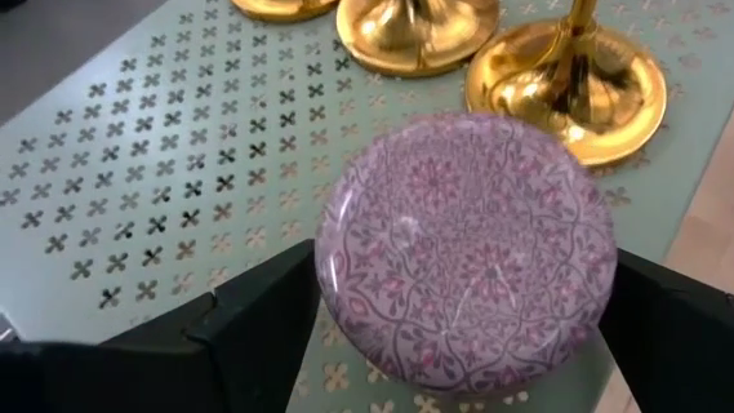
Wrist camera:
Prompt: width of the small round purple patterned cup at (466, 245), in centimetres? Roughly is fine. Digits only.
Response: 6

